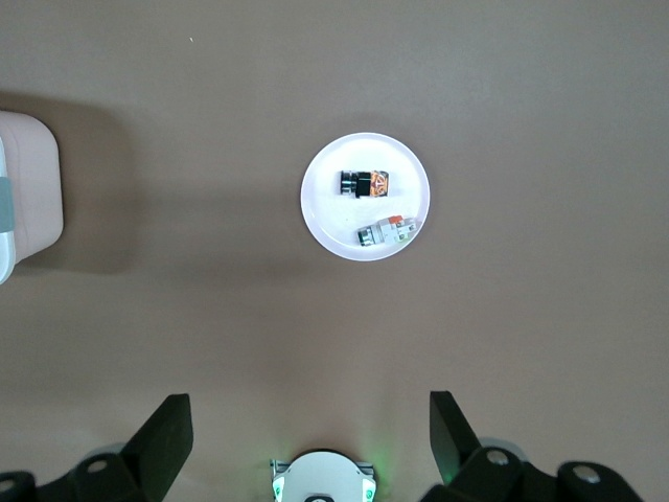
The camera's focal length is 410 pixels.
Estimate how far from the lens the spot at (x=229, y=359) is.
68.2 cm

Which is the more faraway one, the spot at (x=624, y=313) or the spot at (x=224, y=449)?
the spot at (x=224, y=449)

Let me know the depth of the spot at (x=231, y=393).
70.1 cm

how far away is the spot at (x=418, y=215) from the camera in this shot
59.3 cm

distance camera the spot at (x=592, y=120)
55.9 cm

